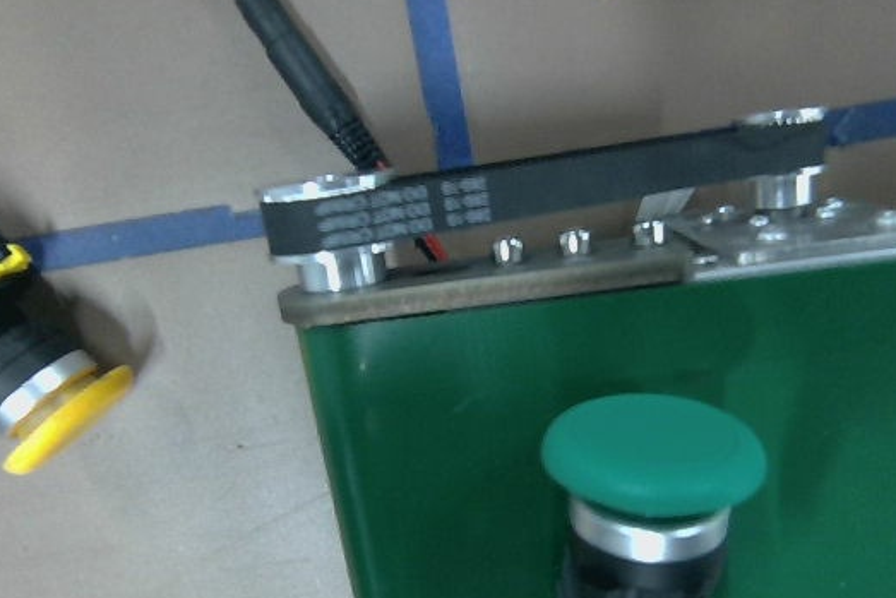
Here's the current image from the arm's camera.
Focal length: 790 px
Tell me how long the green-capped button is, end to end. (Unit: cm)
4.2
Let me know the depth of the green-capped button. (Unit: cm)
14.6
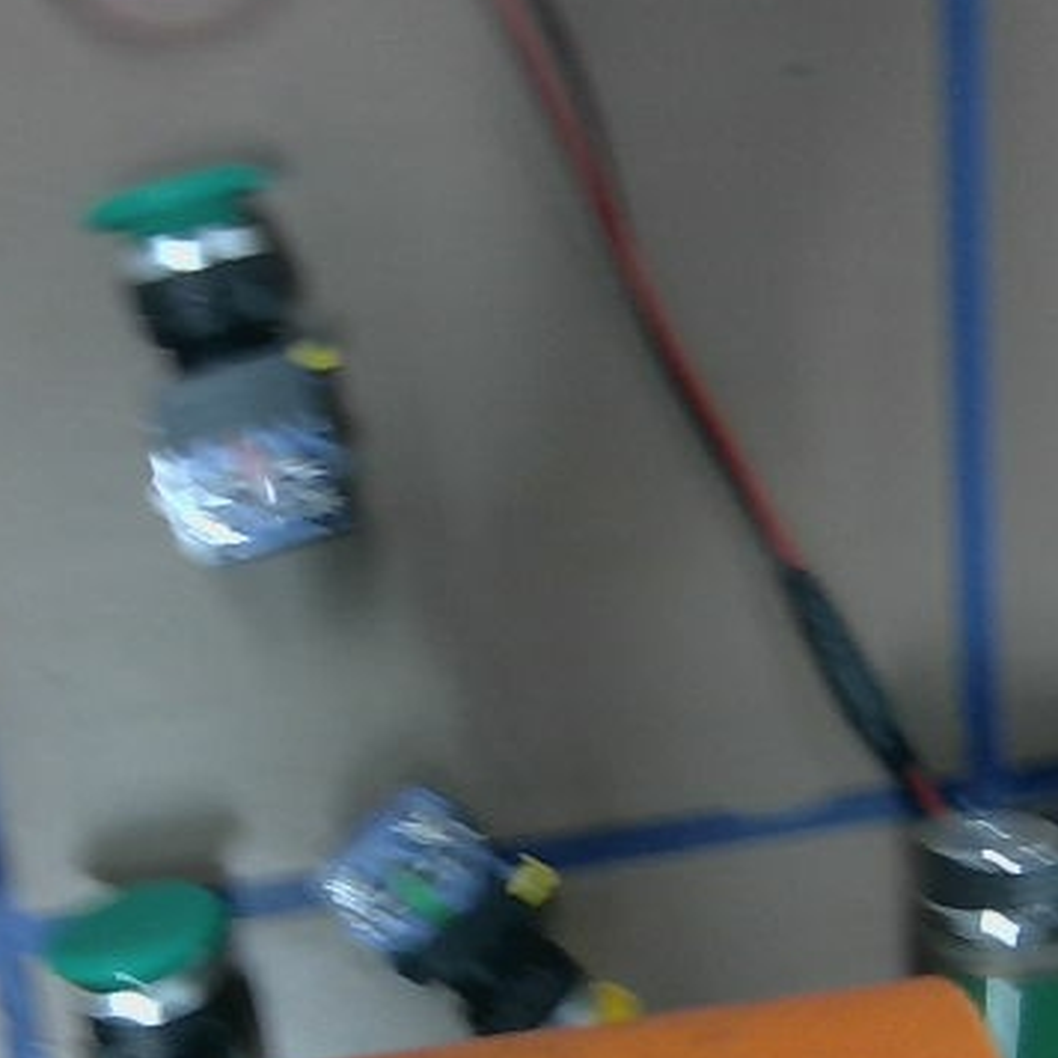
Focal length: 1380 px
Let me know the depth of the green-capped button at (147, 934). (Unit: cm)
29.6
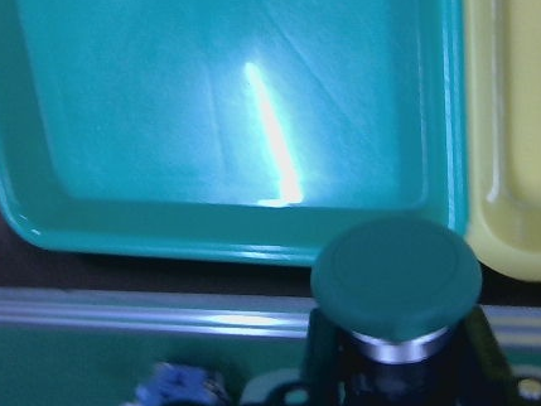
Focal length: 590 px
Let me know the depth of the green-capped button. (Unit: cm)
14.1
